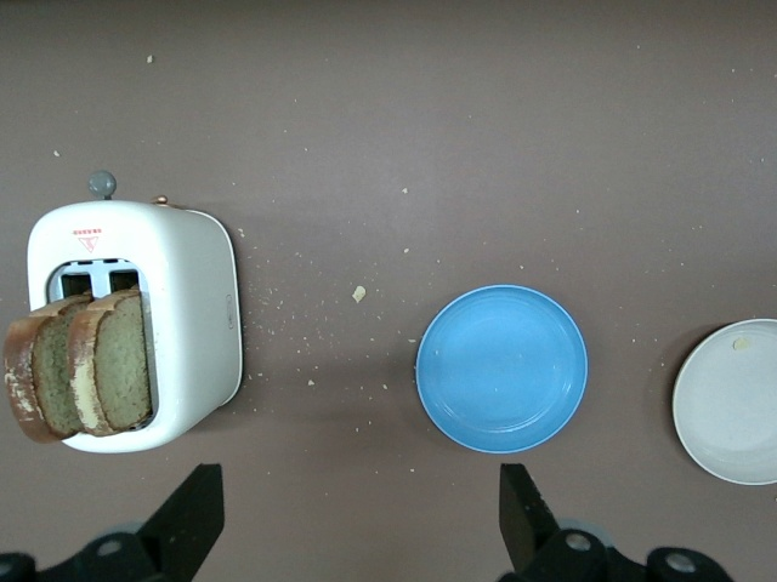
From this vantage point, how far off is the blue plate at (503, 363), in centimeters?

56 cm

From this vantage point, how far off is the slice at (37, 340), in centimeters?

34 cm

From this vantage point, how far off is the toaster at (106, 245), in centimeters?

39 cm

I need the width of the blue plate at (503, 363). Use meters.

0.20 m

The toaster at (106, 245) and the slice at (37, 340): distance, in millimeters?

95 mm

